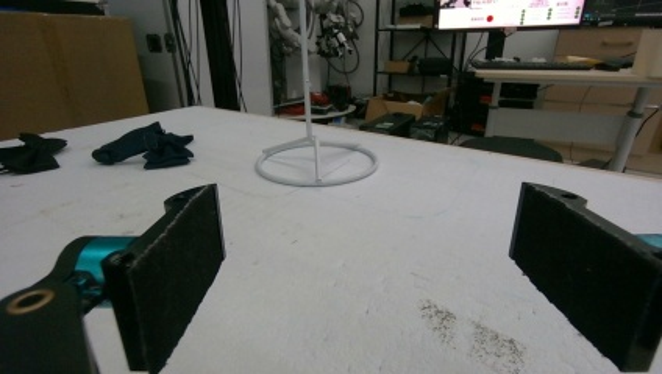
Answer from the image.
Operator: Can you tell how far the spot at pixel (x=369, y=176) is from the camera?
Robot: Maybe 35 centimeters.
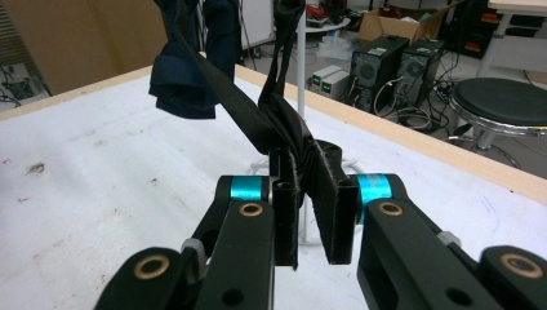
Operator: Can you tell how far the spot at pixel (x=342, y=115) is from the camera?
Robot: Maybe 45 centimeters.
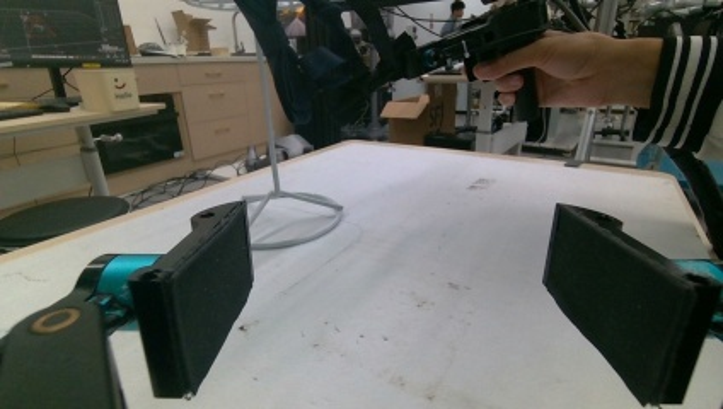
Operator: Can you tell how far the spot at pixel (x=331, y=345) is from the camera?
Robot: Maybe 22 centimeters.
